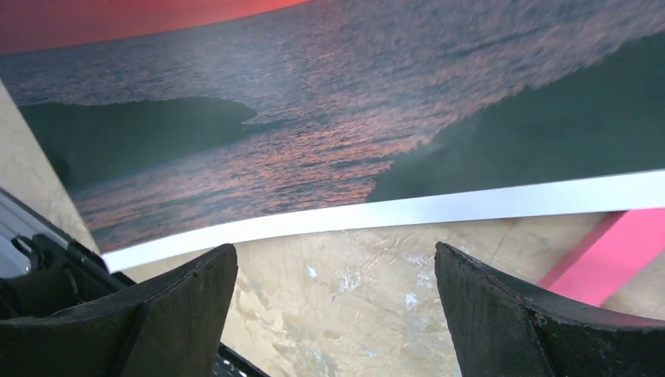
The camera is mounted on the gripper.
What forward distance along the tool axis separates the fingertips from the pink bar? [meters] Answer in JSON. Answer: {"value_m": 0.006}
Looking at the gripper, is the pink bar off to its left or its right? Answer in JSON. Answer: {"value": "right"}
